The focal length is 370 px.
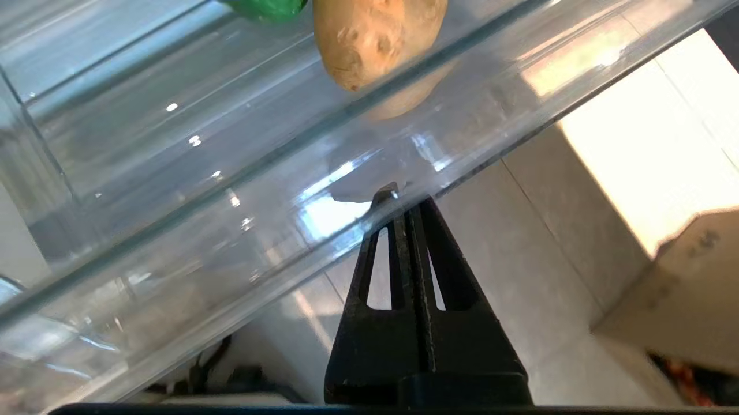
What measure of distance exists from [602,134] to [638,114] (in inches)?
5.18

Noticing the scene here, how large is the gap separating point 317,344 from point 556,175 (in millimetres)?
803

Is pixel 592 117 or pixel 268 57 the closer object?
pixel 268 57

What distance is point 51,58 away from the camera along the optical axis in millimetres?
216

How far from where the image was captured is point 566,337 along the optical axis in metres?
1.01

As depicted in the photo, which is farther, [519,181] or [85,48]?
[519,181]

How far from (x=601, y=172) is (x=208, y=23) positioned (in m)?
1.13

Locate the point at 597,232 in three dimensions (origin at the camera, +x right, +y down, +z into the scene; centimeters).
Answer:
(64.0, 6.8, 104.0)

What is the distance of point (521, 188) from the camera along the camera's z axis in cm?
104.2

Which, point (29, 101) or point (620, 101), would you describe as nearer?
point (29, 101)

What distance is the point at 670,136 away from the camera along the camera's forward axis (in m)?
1.09

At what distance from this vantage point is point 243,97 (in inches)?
8.88

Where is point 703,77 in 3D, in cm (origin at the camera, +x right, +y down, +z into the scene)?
(100.8, -39.7, 111.0)

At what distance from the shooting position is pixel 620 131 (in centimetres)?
107.6

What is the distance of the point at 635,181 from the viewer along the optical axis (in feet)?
3.49

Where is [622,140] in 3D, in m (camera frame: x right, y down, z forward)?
(0.735, -0.198, 1.074)

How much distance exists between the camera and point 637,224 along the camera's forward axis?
1.05 meters

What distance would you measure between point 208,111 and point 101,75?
67mm

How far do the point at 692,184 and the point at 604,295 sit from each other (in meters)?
0.43

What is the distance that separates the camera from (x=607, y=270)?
1.03 m

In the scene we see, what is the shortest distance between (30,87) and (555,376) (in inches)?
46.42
